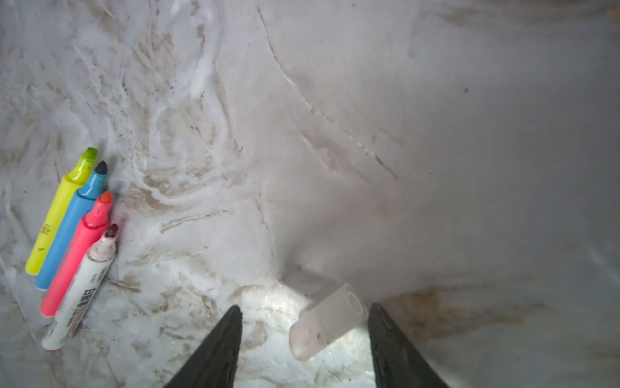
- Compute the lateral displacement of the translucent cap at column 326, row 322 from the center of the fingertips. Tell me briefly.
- It comes to 1.1 cm to the right.
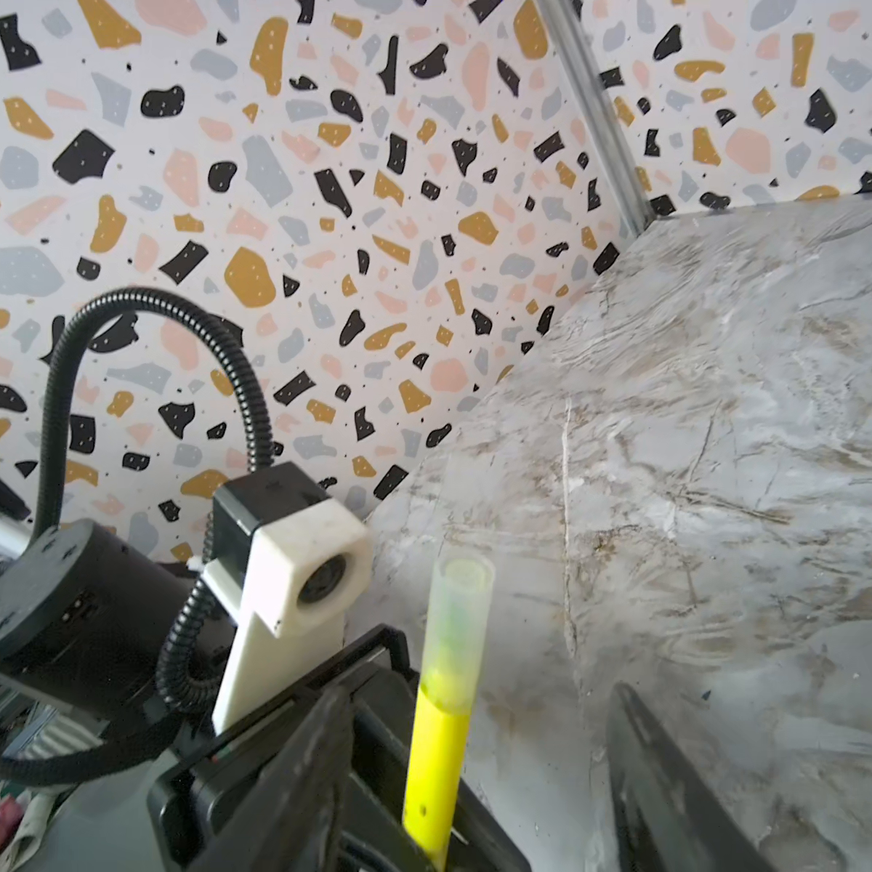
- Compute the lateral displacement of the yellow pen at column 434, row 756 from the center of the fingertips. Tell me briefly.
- It comes to 1.1 cm to the left.
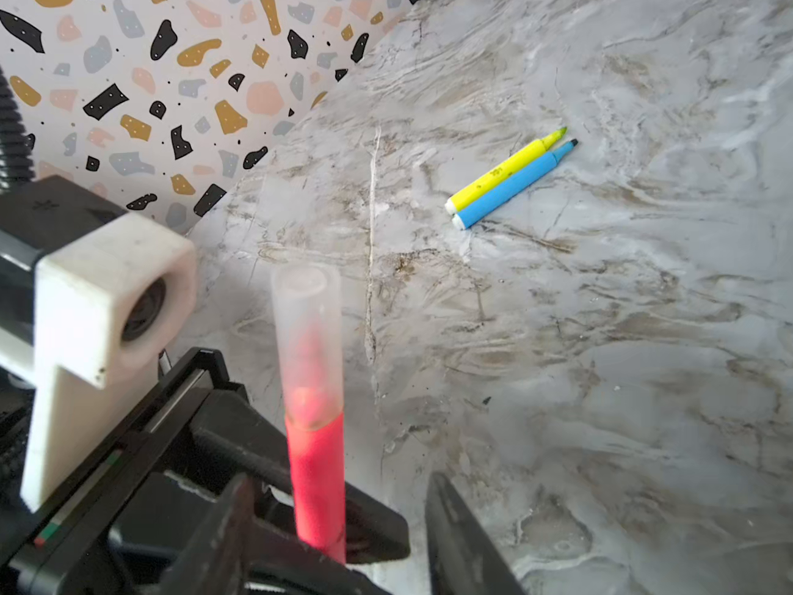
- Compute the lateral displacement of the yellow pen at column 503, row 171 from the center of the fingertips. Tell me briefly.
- It comes to 15.3 cm to the right.
